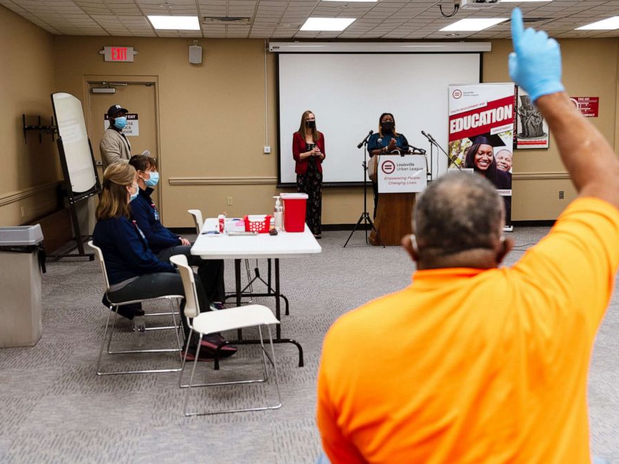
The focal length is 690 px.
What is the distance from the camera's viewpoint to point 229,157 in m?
9.17

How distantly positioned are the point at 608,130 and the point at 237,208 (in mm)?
5306

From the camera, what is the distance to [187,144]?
29.8 feet

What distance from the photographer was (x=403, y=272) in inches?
256

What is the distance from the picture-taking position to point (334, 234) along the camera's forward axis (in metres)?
9.00

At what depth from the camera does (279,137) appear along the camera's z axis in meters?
9.10

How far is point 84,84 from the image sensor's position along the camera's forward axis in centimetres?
880

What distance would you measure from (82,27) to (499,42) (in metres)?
5.39

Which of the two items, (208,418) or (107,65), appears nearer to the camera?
(208,418)

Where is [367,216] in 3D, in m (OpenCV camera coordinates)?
(0.67, -0.18, 8.01)

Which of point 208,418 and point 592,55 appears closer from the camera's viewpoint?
point 208,418

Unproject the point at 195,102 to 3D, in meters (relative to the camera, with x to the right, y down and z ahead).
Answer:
(-1.49, -1.70, 9.02)

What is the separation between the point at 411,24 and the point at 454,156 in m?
1.88

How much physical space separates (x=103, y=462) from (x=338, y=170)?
6.78 metres

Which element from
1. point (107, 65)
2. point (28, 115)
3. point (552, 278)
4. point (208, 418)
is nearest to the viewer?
point (552, 278)

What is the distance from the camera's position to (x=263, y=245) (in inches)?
151

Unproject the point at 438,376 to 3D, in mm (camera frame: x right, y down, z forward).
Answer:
(181, 203, 957)

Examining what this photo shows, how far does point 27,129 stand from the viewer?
7.25 meters

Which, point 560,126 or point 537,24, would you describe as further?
point 537,24

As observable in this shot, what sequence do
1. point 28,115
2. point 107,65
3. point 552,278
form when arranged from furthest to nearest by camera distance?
point 107,65, point 28,115, point 552,278

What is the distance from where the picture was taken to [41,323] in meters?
4.65

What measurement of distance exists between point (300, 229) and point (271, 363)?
34.6 inches

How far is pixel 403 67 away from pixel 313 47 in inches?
49.1
